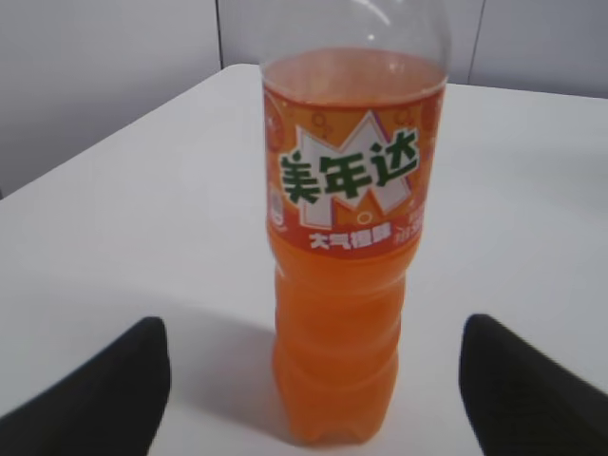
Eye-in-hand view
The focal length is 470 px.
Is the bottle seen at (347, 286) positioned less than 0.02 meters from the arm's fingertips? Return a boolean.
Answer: false
